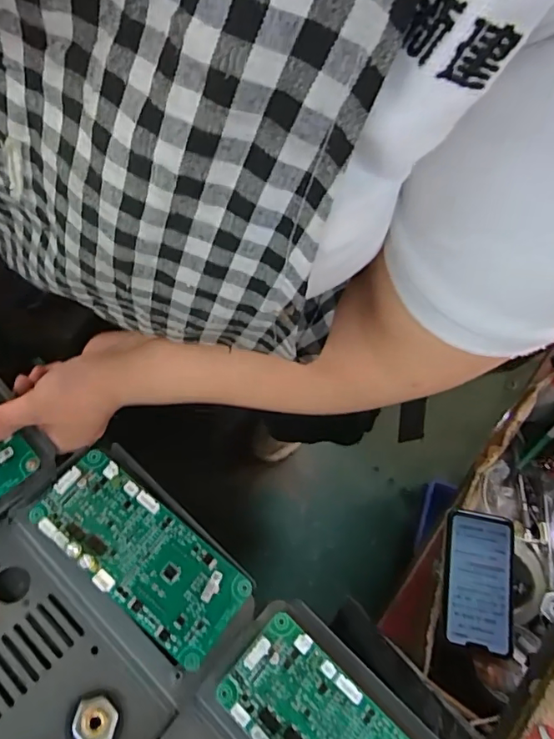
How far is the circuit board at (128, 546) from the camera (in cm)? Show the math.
Edge pixels: (61, 474), (222, 632)
Physical span parallel to the image plane ≈ 14.2 cm
Span in the image = √((222 - 61)² + (632 - 474)²) = 226 px
Focal length ≈ 520 px
Distance from the camera = focal length × physical span / span in the image = 520 × 14.2 / 226 = 32.7 cm
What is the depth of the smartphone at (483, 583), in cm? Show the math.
Edge pixels: (479, 514), (477, 648)
Physical span parallel to the image plane ≈ 16.2 cm
Span in the image = √((479 - 477)² + (648 - 514)²) = 134 px
Distance from the camera = focal length × physical span / span in the image = 520 × 16.2 / 134 = 62.9 cm
